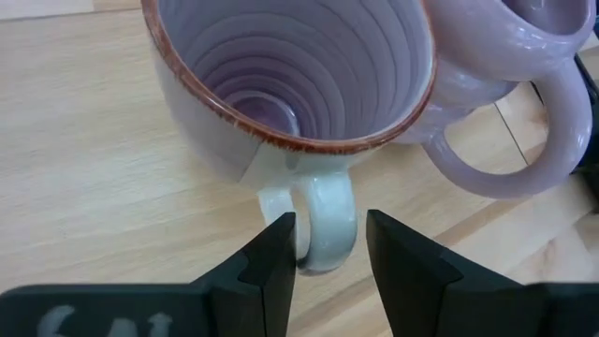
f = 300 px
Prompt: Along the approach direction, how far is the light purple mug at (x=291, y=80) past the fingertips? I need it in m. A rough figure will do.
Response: 0.06m

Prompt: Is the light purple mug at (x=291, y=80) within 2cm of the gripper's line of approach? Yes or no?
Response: No

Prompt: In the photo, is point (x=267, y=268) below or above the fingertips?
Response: Below

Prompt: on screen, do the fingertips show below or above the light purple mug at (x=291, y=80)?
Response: Below

